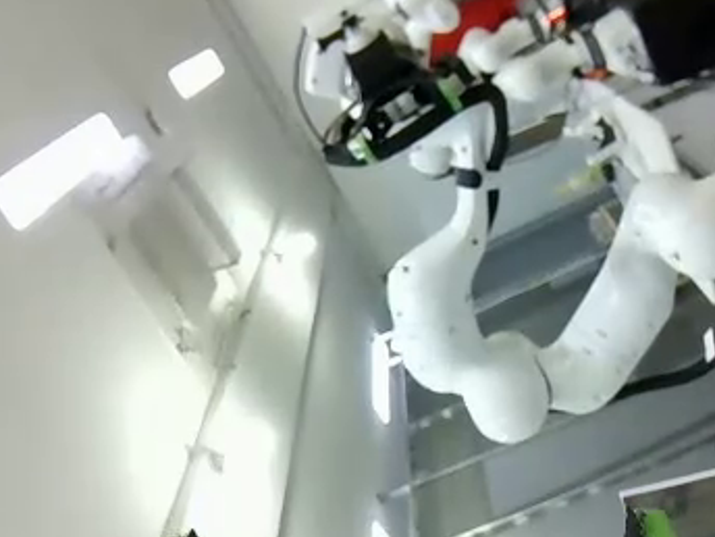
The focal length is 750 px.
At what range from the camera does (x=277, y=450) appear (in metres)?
2.881

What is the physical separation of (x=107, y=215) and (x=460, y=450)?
2606 mm

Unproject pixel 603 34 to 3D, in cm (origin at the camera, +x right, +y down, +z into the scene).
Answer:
(67.2, -66.3, 196.8)

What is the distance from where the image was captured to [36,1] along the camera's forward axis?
9.087 ft

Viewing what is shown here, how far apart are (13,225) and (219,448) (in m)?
1.039

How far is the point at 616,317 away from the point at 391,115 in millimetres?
398

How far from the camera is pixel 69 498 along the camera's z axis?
5.909 ft

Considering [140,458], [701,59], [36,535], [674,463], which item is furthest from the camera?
[674,463]

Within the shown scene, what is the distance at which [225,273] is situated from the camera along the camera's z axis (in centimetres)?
312.5

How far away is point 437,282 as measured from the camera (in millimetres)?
960

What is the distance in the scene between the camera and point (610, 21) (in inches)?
75.90

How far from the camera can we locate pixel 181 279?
9.238ft

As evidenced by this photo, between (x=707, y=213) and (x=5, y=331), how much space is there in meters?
1.733

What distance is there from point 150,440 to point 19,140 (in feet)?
3.504

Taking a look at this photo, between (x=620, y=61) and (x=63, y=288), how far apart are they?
1.745 meters

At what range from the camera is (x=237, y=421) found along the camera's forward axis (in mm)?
2739

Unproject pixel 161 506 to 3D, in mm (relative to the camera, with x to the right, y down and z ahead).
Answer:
(-582, 684, 2092)

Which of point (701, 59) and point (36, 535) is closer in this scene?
point (36, 535)

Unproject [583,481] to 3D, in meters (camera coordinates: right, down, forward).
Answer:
(1.175, 1.094, 3.712)

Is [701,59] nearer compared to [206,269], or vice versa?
[701,59]

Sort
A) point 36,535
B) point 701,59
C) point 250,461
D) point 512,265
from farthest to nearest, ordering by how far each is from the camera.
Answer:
point 512,265 → point 250,461 → point 701,59 → point 36,535

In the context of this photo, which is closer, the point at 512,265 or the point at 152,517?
the point at 152,517

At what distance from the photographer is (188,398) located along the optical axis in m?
2.469
